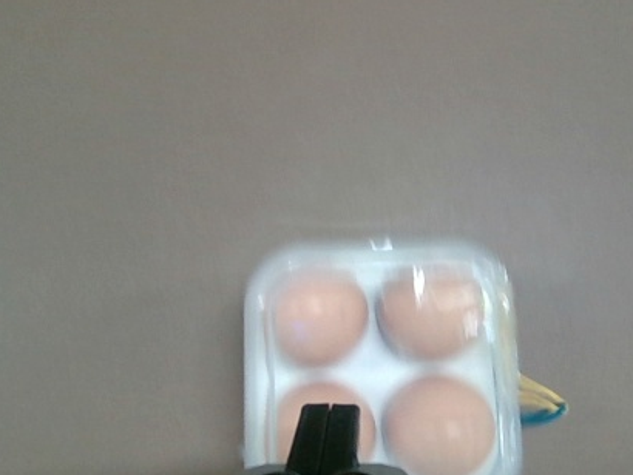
Operator: Point to the box.
Robot: (382, 360)
Operator: Measure the straight-line distance from the spot at (258, 76) to the spot at (8, 161). Use centimetres. Just the number.
Robot: 12.1
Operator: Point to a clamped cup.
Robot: Clamped cup not found.
